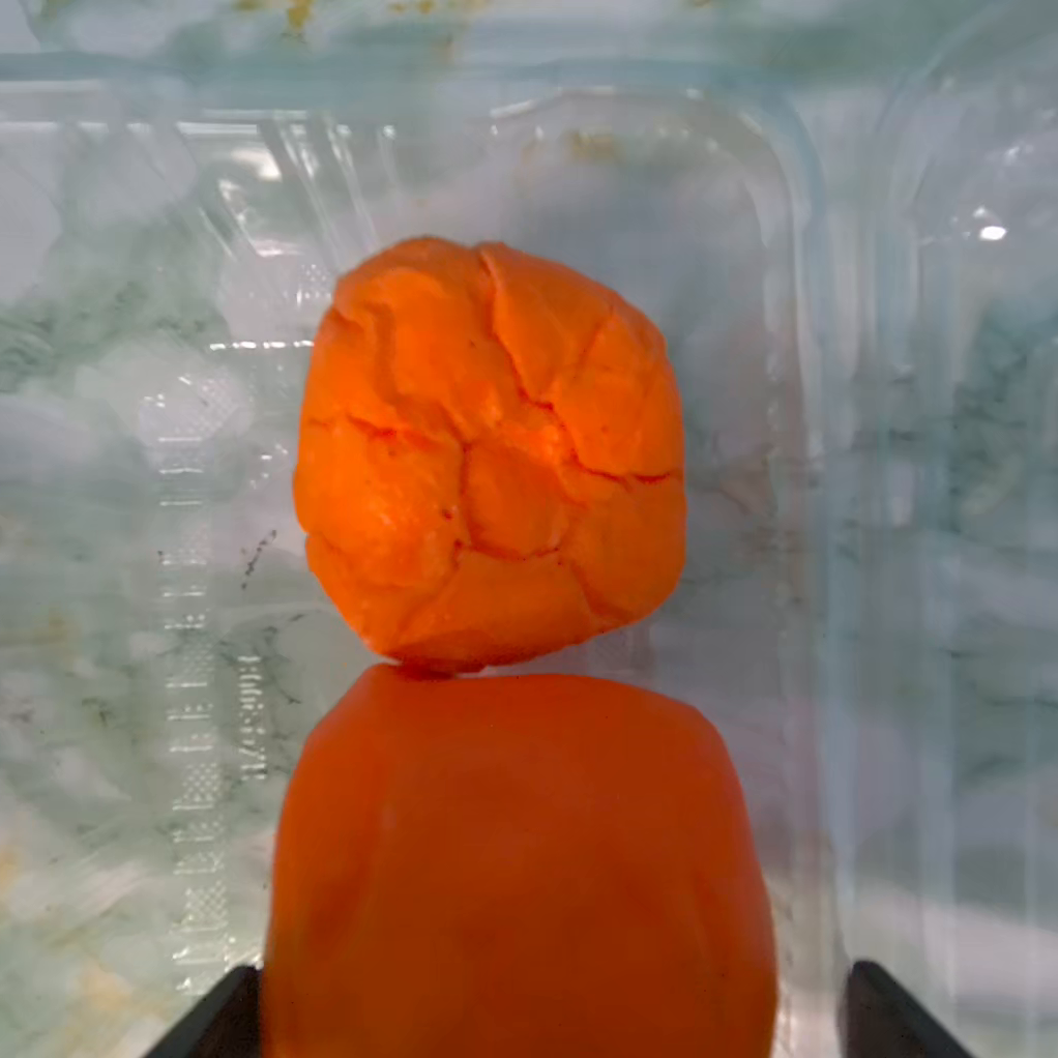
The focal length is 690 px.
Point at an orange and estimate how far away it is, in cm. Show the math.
Position in the image: (492, 407)
Edges: (298, 454), (682, 454)
Size in the image = 682 − 298 = 384 px
Real size ≈ 5.6 cm
Distance = focal length × real size / size in the image = 690 × 5.6 / 384 = 10.1 cm
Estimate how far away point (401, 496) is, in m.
0.096
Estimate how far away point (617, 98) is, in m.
0.148
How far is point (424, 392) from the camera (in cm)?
9.7
